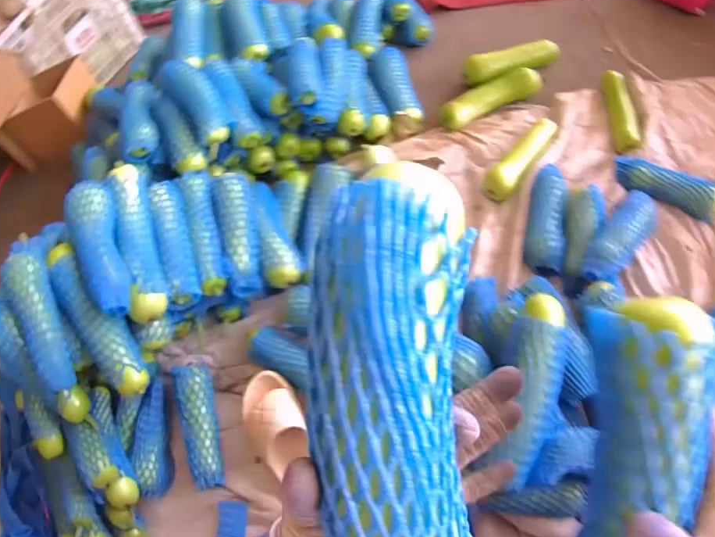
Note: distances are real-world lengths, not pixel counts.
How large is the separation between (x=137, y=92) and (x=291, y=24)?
1.251 feet

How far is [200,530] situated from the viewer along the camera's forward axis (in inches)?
27.70

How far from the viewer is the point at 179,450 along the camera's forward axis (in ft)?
2.51

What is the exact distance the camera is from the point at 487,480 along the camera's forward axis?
0.28 m

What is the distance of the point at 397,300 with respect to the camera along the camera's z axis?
0.587ft

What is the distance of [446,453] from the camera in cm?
19.7

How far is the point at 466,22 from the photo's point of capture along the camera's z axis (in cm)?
110.9

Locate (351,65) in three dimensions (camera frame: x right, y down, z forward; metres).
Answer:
(-0.028, -0.432, 0.971)

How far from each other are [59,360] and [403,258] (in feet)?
2.14

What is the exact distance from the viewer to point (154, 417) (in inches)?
31.15

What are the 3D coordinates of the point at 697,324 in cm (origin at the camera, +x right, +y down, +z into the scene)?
(18.1, 2.9, 21.1)

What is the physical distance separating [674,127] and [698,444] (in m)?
0.92

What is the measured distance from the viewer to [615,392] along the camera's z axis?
0.715 feet

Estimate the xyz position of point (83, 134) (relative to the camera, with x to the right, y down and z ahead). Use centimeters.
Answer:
(-79.3, -37.0, 115.7)

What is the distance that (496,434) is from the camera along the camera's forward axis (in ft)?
0.91
